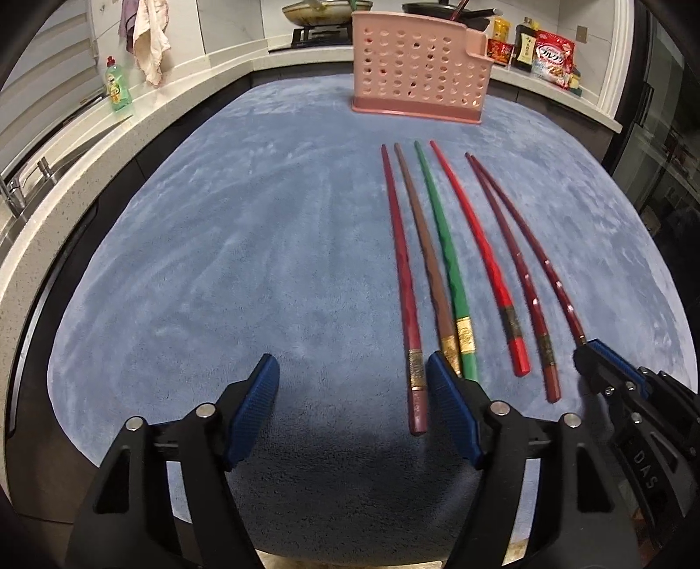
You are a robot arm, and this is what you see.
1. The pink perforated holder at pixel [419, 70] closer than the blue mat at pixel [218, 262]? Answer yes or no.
No
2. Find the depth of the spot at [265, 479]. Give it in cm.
9.2
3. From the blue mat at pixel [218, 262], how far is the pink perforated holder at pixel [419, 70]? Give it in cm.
31.4
